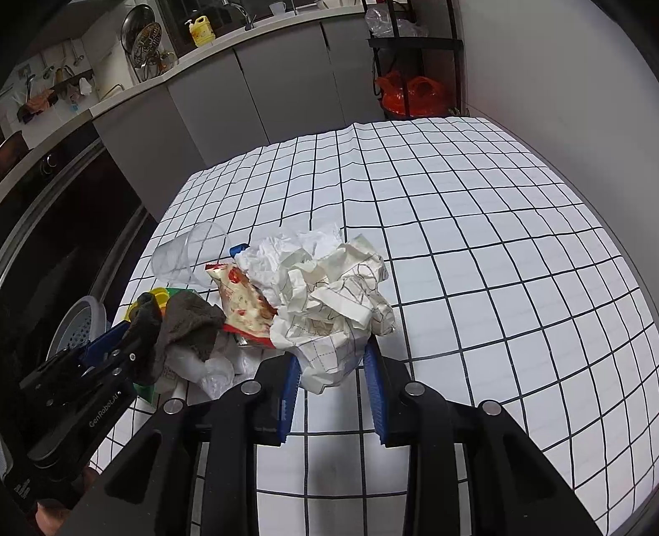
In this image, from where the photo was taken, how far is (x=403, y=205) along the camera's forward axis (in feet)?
0.903

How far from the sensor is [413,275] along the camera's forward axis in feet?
0.697

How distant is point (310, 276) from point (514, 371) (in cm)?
16.1

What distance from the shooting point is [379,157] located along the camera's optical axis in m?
0.356

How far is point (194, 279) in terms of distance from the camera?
27.9 centimetres

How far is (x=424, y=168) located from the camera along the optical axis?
0.317 m

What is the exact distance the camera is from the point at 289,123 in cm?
100.0

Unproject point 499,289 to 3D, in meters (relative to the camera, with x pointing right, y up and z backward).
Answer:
(0.144, -0.016, -0.183)

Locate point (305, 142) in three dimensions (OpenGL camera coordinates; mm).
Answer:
(-46, 244, -453)

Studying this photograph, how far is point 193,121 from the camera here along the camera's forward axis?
3.020ft

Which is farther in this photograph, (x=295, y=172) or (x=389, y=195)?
(x=295, y=172)

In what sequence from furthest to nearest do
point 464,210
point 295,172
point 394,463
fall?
1. point 295,172
2. point 464,210
3. point 394,463

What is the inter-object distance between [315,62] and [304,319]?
42.71 inches

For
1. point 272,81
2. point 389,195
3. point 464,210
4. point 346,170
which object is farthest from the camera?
point 272,81

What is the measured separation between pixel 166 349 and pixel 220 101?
1.135 metres

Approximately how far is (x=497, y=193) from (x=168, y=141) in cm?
112.7

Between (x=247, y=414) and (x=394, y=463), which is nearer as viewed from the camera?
(x=247, y=414)

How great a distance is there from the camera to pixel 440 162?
0.320m

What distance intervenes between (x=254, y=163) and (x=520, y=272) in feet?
1.485

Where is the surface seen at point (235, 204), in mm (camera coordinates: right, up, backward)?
(-142, 97, -362)

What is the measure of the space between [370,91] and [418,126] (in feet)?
2.197

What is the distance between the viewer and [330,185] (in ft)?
1.072

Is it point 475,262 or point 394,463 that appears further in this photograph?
point 475,262
